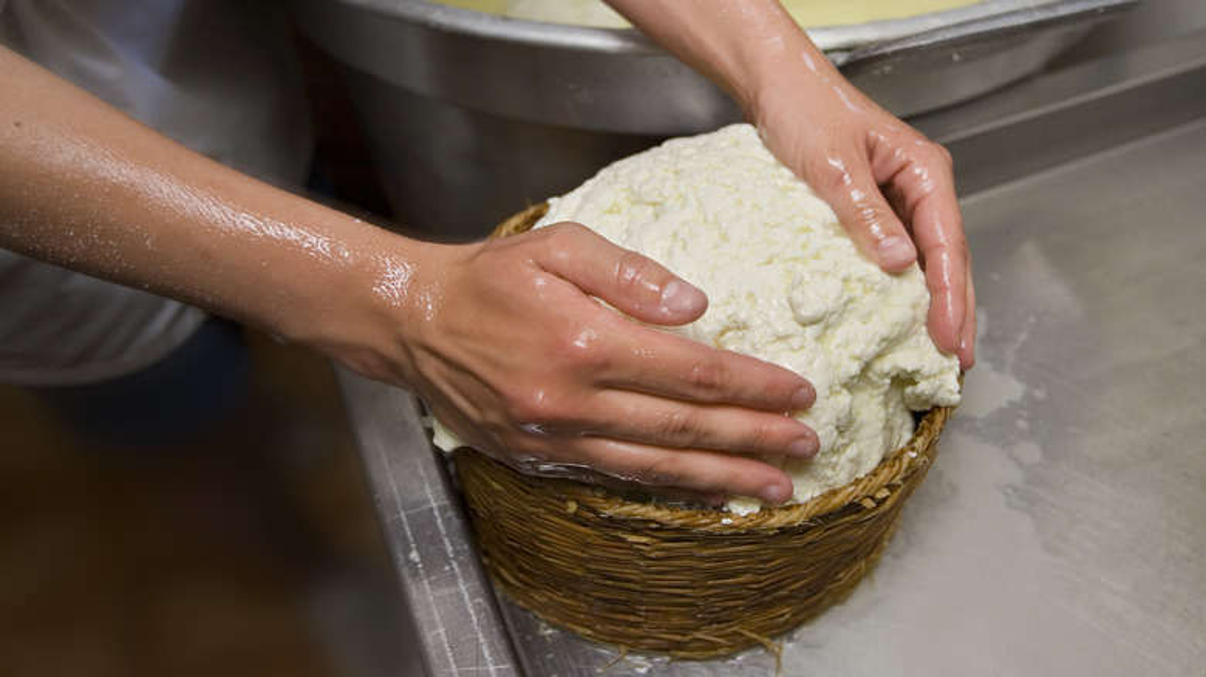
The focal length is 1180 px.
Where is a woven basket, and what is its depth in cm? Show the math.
Pixel: (682, 549)
Endpoints: (478, 544), (882, 549)
Size in pixels = sqrt((882 - 478)**2 + (549 - 544)**2) = 404 px
Physical size ~ 17.8 cm
Distance = focal length * physical size / size in pixels = 1180 * 17.8 / 404 = 52.0 cm
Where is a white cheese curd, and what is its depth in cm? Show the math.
Pixel: (778, 291)
Endpoints: (636, 155), (911, 421)
Size in pixels = sqrt((911 - 636)**2 + (421 - 155)**2) = 383 px
Physical size ~ 16.7 cm
Distance = focal length * physical size / size in pixels = 1180 * 16.7 / 383 = 51.5 cm
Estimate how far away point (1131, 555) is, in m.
0.622
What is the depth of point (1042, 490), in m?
0.654
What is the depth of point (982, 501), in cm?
64.9
